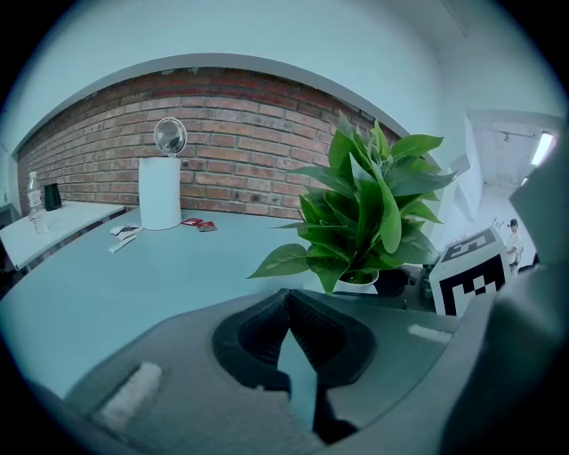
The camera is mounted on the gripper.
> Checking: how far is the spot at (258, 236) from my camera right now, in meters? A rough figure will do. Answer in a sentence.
The depth of the spot at (258, 236) is 0.41 meters.
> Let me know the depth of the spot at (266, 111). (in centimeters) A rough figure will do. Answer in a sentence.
Measured from the camera, the spot at (266, 111) is 48 centimeters away.
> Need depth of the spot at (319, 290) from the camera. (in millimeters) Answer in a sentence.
The z-distance from the camera to the spot at (319, 290) is 239 millimeters.
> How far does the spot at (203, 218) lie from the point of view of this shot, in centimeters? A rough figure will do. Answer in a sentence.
Measured from the camera, the spot at (203, 218) is 47 centimeters away.
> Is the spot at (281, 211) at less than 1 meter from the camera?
Yes.
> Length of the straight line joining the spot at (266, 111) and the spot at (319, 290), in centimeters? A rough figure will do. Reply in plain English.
Straight-line distance, the spot at (266, 111) to the spot at (319, 290): 68 centimeters.
